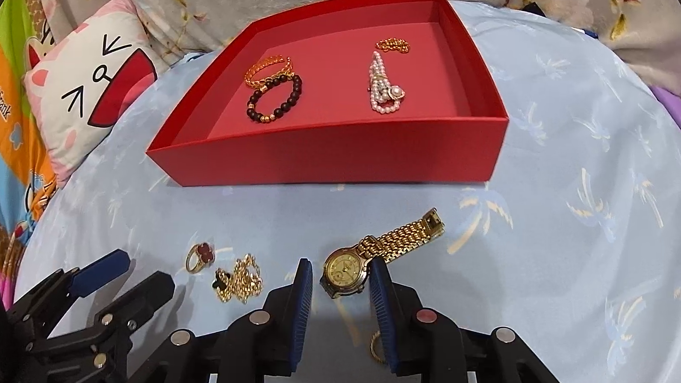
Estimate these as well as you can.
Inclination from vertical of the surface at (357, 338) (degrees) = 90
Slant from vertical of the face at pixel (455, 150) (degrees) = 5
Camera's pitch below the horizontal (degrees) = 50
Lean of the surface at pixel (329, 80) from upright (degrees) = 84
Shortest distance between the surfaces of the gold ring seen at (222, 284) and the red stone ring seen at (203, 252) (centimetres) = 0.8
